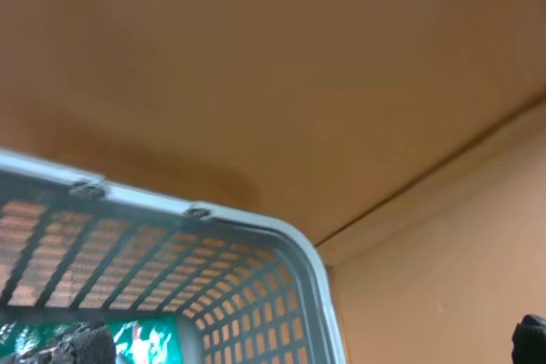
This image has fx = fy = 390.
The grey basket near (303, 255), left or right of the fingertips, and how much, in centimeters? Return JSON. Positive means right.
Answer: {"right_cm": -1.8}
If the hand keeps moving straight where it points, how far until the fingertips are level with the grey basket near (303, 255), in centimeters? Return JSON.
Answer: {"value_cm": 33.4}
